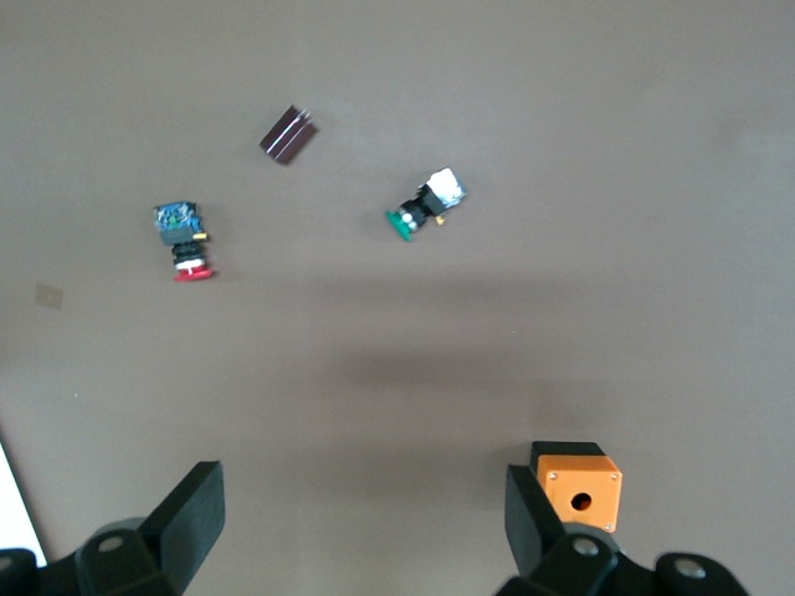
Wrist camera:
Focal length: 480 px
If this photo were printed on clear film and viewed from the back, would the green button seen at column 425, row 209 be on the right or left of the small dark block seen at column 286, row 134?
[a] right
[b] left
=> b
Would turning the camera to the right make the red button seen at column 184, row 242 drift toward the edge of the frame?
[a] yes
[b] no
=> a
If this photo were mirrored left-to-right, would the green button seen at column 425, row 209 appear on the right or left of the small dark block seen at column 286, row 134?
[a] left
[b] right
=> a
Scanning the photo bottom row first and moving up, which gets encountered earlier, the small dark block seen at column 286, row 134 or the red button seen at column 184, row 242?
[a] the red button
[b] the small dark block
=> a
